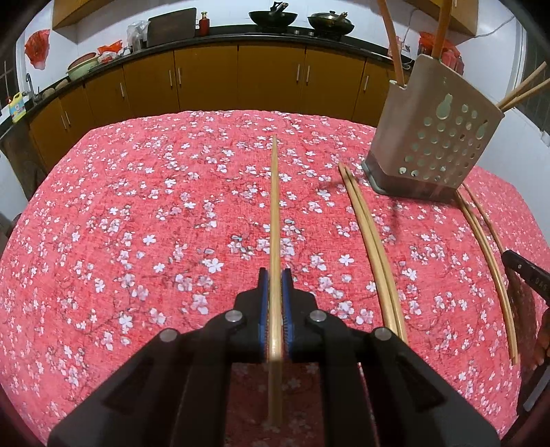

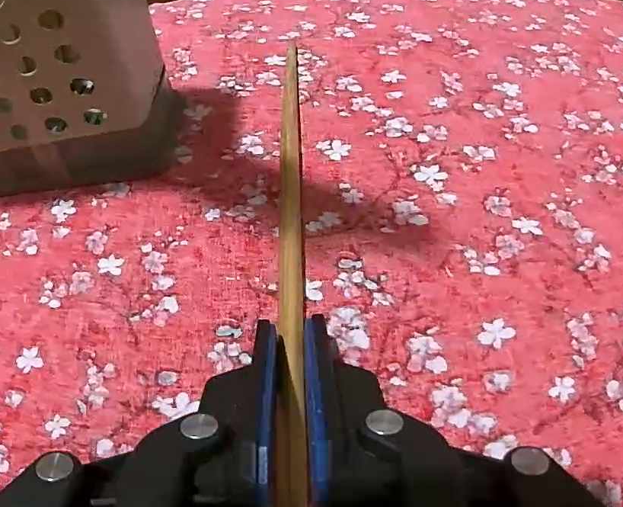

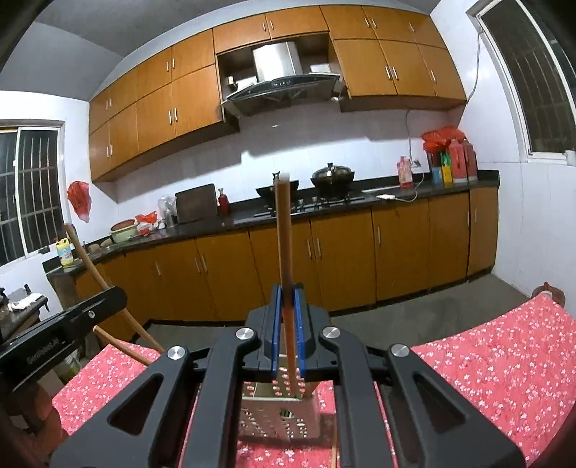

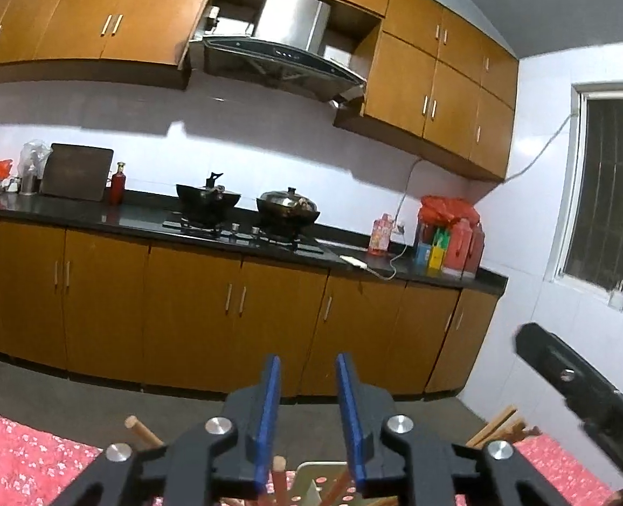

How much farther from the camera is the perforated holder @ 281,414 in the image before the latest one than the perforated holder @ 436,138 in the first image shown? 1.5in.
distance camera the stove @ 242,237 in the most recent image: About 55.4in.
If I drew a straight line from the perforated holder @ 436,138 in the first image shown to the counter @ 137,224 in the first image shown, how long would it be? About 10.8in.
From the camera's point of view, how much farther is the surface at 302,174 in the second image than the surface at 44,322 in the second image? About 1.2in.
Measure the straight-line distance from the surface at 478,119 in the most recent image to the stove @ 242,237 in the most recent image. About 63.5in.
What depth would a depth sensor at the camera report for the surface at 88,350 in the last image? About 46.4in.
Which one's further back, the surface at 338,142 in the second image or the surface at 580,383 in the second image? The surface at 338,142 in the second image.
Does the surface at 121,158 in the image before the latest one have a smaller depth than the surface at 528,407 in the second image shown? No.
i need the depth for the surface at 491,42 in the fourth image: About 67.6in.
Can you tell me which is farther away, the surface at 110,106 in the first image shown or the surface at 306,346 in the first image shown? The surface at 110,106 in the first image shown.
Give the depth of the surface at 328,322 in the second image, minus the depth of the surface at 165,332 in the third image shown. -54.6in.
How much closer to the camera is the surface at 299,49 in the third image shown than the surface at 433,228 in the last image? 27.1in.
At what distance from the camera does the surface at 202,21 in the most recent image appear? About 53.3in.
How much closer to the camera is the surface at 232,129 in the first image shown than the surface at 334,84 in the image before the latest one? 42.2in.
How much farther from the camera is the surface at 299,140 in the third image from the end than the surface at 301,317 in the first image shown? 4.1in.
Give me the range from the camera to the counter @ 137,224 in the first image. About 5.9in.
